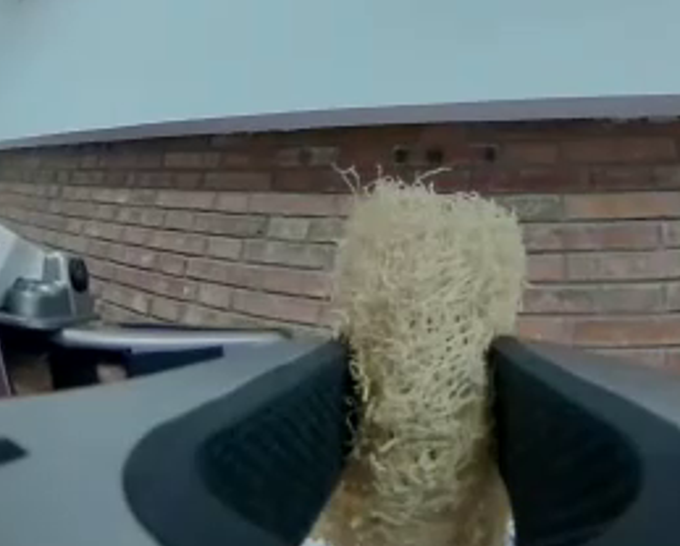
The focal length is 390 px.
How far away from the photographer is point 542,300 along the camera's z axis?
27.23 inches

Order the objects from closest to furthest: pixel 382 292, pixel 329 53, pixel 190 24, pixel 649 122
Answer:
pixel 382 292 → pixel 649 122 → pixel 329 53 → pixel 190 24

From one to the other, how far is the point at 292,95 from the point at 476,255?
80.3cm

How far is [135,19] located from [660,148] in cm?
156.7

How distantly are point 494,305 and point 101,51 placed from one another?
1587mm

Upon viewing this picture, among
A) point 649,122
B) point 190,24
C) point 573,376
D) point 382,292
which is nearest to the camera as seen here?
point 573,376

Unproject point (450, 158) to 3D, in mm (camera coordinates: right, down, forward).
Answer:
(228, -232, 779)

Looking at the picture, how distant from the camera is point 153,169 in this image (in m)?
1.18

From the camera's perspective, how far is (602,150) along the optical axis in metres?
0.64

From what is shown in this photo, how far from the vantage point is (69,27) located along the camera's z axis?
1.34 meters

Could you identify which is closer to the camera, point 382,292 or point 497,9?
point 382,292

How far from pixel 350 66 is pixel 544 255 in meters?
0.55

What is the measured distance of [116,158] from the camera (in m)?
1.27

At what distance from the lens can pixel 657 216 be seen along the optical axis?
1.955ft

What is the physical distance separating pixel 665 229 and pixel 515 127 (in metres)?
0.36

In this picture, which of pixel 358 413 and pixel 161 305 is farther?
pixel 161 305

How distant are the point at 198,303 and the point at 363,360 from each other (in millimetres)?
1005

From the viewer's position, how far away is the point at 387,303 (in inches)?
4.10

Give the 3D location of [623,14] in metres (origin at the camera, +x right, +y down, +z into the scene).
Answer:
(0.522, -0.453, 0.503)

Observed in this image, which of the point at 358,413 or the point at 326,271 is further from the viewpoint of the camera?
the point at 326,271

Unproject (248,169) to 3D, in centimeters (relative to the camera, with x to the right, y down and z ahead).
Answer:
(-24.3, -25.7, 101.2)

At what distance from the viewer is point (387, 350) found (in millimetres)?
106

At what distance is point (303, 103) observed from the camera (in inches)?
30.91
